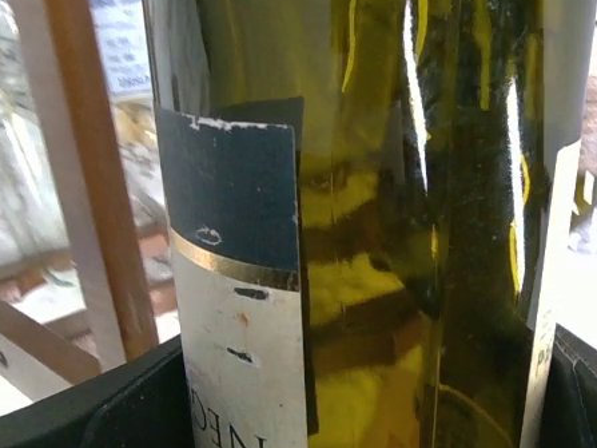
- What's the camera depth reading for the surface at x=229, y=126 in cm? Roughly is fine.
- The surface at x=229, y=126 sits about 8 centimeters away.
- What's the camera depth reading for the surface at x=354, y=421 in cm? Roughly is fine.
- The surface at x=354, y=421 sits about 9 centimeters away.
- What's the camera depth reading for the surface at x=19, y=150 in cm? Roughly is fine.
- The surface at x=19, y=150 sits about 39 centimeters away.
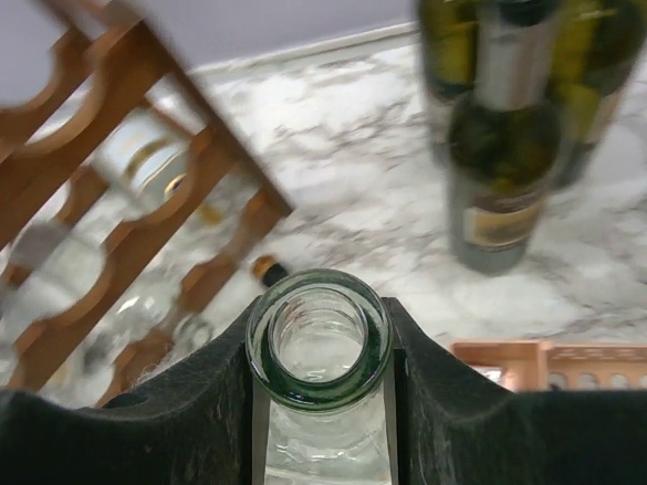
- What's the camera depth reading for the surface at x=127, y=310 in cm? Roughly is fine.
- The surface at x=127, y=310 sits about 48 centimeters away.
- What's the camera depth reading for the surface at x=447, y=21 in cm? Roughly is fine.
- The surface at x=447, y=21 sits about 31 centimeters away.
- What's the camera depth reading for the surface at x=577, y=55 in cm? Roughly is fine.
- The surface at x=577, y=55 sits about 29 centimeters away.
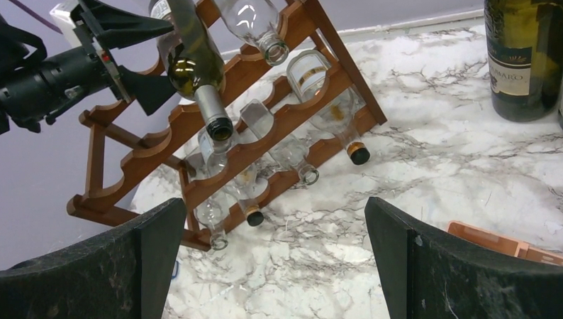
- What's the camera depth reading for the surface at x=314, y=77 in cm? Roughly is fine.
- The surface at x=314, y=77 sits about 53 centimeters away.
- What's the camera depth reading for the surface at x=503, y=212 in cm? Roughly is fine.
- The surface at x=503, y=212 sits about 37 centimeters away.
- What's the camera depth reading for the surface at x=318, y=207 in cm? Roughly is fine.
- The surface at x=318, y=207 sits about 52 centimeters away.
